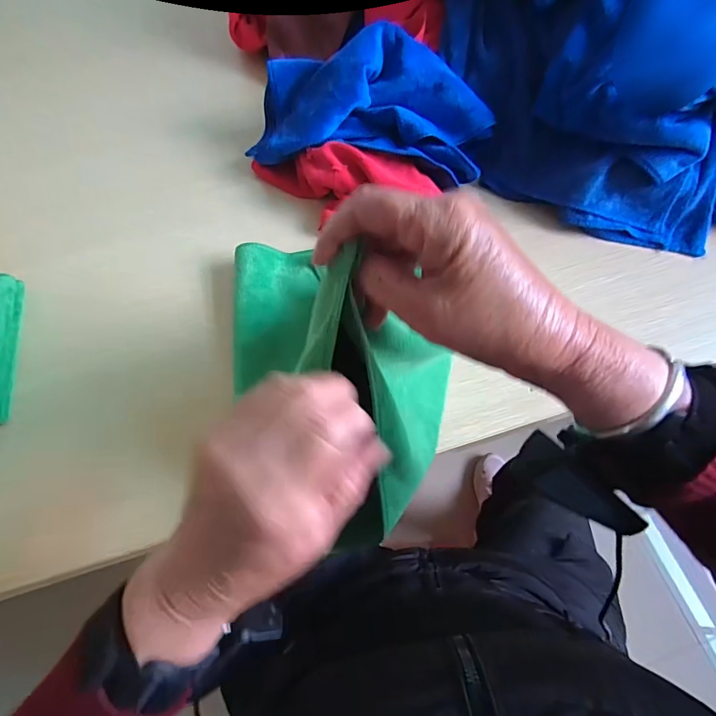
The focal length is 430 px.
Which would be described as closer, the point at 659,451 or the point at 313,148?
the point at 659,451

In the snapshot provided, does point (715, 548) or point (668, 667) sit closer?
point (715, 548)

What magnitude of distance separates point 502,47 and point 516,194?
0.177m

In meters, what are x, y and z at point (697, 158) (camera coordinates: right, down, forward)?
(0.346, -0.203, 0.437)

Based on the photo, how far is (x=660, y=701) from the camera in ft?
0.603

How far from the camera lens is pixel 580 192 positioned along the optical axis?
47.2 cm

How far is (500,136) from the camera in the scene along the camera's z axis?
52.0 cm

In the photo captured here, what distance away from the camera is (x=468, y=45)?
0.535m

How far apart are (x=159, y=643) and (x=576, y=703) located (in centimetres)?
18.7

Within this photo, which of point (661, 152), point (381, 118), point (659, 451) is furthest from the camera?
point (381, 118)

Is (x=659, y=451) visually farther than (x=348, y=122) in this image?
No

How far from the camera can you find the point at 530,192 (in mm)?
505

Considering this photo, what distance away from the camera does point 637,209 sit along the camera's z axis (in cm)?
48.3

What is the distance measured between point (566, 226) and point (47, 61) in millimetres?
1038

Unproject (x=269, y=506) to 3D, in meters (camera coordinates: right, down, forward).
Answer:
(-0.036, 0.060, 0.174)

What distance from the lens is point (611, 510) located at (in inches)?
9.16

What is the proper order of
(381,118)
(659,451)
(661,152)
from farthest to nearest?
1. (381,118)
2. (661,152)
3. (659,451)

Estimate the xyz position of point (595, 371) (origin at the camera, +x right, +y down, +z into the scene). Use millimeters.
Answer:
(102, 6, 184)

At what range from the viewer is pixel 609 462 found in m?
0.211

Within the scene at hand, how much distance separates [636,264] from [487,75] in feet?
0.956

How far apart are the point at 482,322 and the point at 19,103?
96.2 cm

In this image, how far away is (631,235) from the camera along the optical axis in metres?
0.482

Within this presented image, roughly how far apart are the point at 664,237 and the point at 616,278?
8.3 cm
